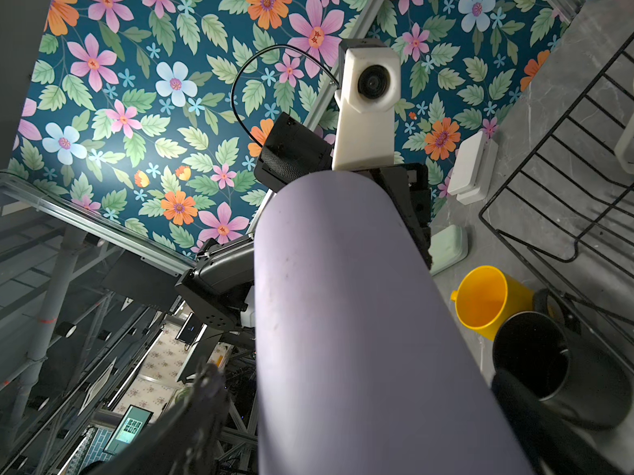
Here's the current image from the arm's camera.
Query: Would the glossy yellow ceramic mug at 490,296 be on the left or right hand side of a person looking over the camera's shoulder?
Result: right
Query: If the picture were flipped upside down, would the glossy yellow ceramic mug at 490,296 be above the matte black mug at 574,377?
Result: no
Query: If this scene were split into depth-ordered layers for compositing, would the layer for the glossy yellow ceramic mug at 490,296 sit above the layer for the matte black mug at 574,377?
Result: no
